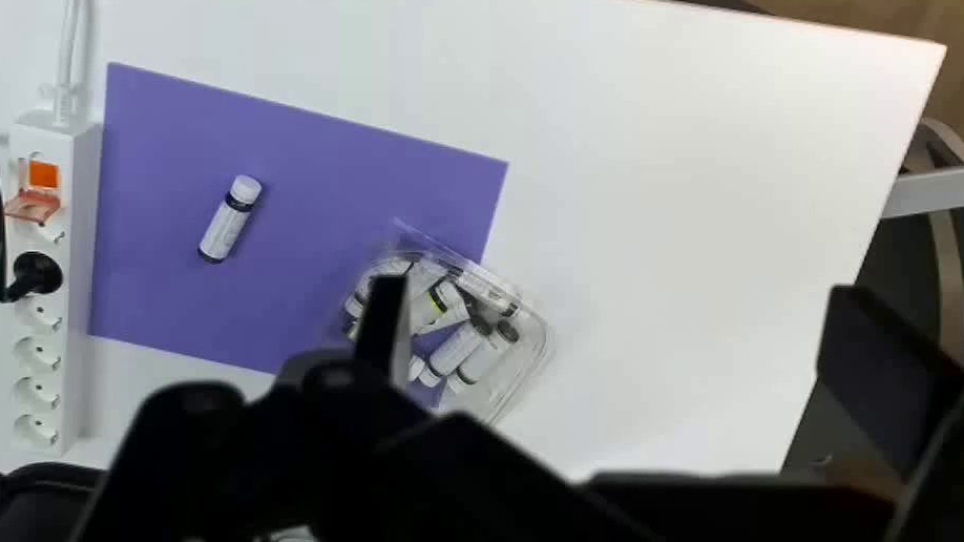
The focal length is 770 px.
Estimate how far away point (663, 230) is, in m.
0.66
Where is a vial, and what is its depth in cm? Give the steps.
Pixel: (246, 188)
Edges: (208, 261), (250, 176)
Apparent size = sqrt((250 - 208)**2 + (261 - 176)**2) = 95 px
Real size ~ 8.2 cm
Distance from the camera = focal length * real size / apparent size = 770 * 8.2 / 95 = 66.5 cm
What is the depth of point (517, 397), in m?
0.74
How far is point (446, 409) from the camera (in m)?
0.73
